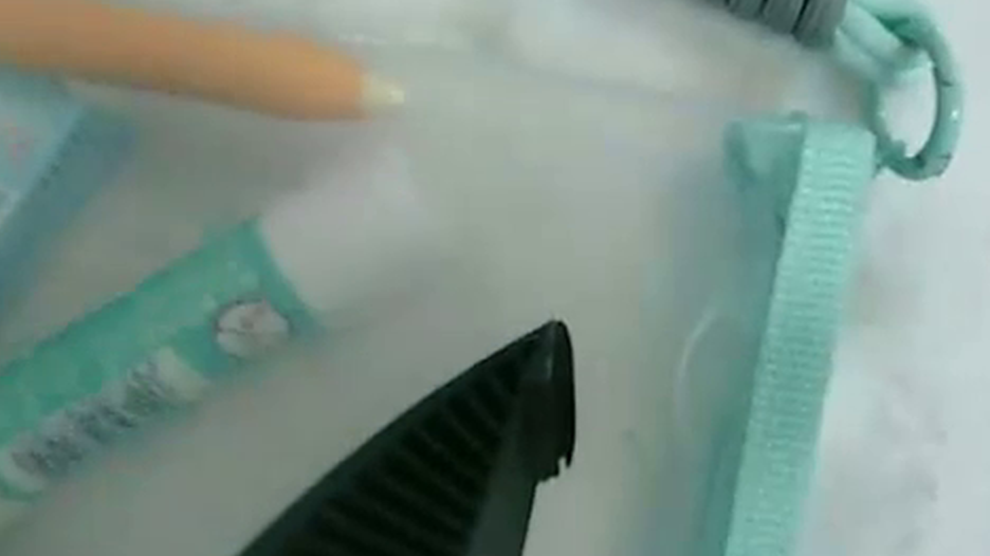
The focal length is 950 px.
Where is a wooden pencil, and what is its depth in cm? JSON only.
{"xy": [142, 51], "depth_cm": 13.7}
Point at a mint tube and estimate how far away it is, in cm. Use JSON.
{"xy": [125, 375], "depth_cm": 13.5}
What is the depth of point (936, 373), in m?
0.147
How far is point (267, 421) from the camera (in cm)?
14.5
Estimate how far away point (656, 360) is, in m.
0.146
